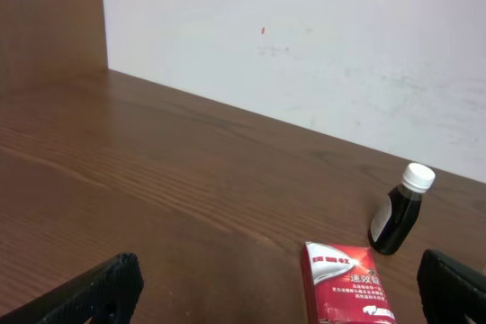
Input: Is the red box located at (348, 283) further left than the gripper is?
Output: no
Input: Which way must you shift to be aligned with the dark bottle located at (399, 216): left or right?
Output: right
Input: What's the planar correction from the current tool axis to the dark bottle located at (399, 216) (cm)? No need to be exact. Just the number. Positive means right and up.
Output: 14, -13
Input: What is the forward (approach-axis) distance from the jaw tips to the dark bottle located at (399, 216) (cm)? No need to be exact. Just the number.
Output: 20
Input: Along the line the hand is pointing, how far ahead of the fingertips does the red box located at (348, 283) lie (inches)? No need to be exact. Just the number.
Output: 4
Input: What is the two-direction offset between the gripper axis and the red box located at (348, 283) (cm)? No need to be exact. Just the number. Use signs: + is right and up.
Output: 7, -14
